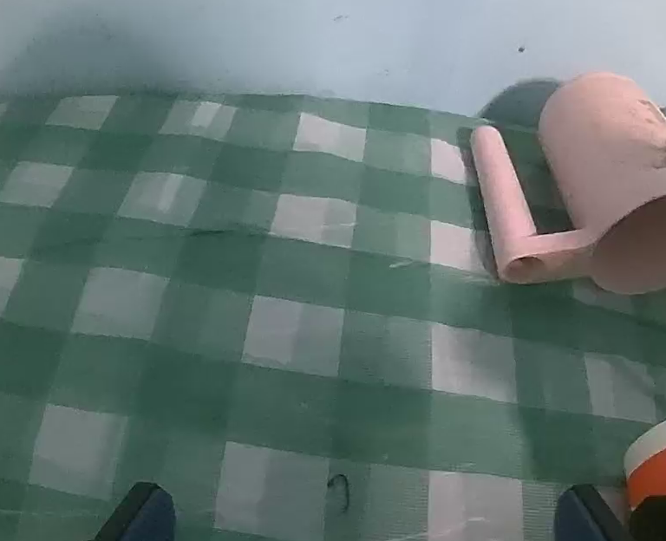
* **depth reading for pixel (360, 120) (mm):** 259
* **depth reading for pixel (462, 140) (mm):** 264
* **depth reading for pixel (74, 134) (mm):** 232
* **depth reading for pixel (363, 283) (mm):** 200
